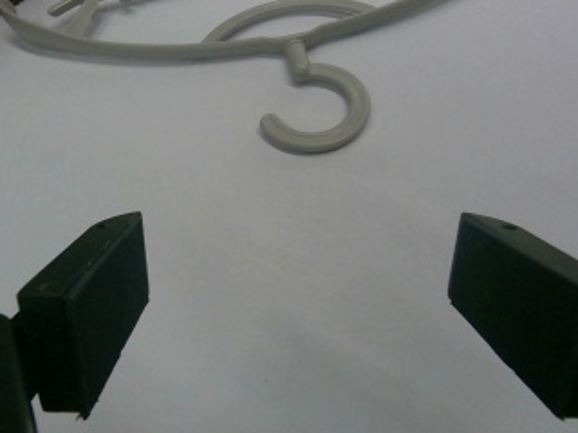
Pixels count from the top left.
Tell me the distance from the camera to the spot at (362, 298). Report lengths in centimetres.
17.4 cm.
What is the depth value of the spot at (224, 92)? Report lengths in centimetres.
24.4 cm.
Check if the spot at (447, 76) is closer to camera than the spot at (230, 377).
No.
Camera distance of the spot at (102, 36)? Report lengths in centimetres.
28.3 cm.
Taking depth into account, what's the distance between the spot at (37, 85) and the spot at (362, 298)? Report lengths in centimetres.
25.8 cm.
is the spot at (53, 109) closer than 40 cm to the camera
Yes.
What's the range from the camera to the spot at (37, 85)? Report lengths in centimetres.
26.0 cm.
